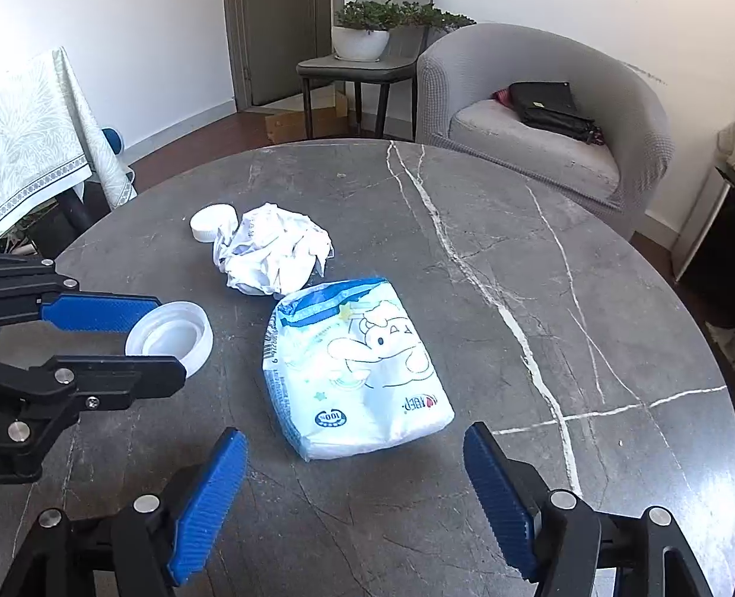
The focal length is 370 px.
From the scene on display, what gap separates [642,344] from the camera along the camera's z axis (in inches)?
6.52

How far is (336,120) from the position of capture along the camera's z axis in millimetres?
1642

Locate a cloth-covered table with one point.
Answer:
[29, 146]

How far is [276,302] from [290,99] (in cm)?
254.9

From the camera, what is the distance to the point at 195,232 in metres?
0.212

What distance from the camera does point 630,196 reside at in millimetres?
730

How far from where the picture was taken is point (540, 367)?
15.5 centimetres

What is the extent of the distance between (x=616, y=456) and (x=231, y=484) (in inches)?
6.08

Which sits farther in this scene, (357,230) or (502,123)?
(502,123)

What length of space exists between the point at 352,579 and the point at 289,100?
8.695ft

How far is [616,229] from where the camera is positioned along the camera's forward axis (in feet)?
2.649

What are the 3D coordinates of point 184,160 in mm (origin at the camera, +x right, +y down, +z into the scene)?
(-913, -721, 1585)

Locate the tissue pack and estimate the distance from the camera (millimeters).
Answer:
[355,371], 133 millimeters

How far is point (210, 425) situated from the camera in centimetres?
13.0

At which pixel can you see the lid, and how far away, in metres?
[171,341], 0.145 metres

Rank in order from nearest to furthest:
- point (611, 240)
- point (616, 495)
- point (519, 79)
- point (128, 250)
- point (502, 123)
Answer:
point (616, 495) → point (128, 250) → point (611, 240) → point (502, 123) → point (519, 79)

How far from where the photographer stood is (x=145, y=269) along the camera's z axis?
19.7cm

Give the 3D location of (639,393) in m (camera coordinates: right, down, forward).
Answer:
(0.140, 0.044, 0.143)

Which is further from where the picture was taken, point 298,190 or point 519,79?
point 519,79

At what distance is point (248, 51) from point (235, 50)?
0.296ft
